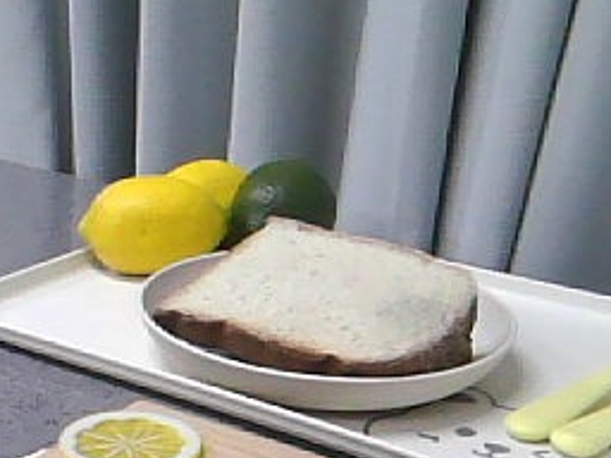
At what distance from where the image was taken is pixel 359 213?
2.866 feet

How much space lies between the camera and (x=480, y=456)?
0.532 meters

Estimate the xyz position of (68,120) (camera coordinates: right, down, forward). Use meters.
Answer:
(-0.209, -0.097, 1.034)

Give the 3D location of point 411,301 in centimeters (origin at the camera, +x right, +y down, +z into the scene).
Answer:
(5.1, 3.5, 57.5)

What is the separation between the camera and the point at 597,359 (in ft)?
2.159

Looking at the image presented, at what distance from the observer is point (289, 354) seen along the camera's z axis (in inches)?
21.58

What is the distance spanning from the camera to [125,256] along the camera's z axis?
0.713m

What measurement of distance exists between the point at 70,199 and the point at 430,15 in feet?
1.008

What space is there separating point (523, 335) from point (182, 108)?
0.385 meters

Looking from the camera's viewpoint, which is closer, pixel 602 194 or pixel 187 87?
pixel 602 194

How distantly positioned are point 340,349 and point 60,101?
22.01 inches

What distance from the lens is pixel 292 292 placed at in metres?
0.590

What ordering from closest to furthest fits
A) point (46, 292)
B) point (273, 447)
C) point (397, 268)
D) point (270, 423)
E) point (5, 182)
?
point (273, 447)
point (270, 423)
point (397, 268)
point (46, 292)
point (5, 182)

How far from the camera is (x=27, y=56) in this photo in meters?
1.006

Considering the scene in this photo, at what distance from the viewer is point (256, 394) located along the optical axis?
548mm

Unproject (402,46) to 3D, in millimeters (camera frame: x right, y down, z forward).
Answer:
(63, -121, 815)

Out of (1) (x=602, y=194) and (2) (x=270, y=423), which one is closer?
(2) (x=270, y=423)

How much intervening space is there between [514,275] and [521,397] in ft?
0.773

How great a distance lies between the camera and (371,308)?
1.874 feet

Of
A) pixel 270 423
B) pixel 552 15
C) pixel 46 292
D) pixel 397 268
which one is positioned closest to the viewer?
pixel 270 423

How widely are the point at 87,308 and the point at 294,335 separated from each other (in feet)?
0.548

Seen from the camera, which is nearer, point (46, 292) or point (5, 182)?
point (46, 292)

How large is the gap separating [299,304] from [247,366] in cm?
5.6
